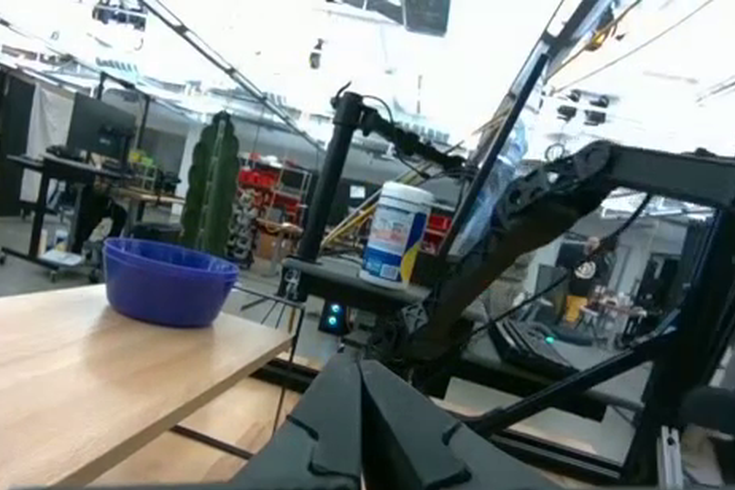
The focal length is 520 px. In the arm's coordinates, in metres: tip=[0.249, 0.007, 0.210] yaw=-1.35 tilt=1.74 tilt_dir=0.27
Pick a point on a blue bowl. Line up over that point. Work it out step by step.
Blue bowl: at (169, 280)
Where the gripper would land: below the picture
Offset right in the picture ≈ -0.125 m
Offset up in the picture ≈ 0.317 m
Picture right, in the arm's axes = (cos(yaw), sin(yaw)) = (cos(-1.35), sin(-1.35)) = (0.219, -0.976)
Picture up, in the arm's axes = (-sin(yaw), cos(yaw)) = (0.976, 0.219)
Move = offset right × picture right + offset up × picture up = -0.125 × (0.219, -0.976) + 0.317 × (0.976, 0.219) = (0.282, 0.191) m
Goal = tip + move = (0.249, 0.007) + (0.282, 0.191) = (0.531, 0.198) m
Length of the move = √(0.282² + 0.191²) = 0.341 m
Lined up already (within 0.02 m)? 0.341 ≥ 0.02, so no
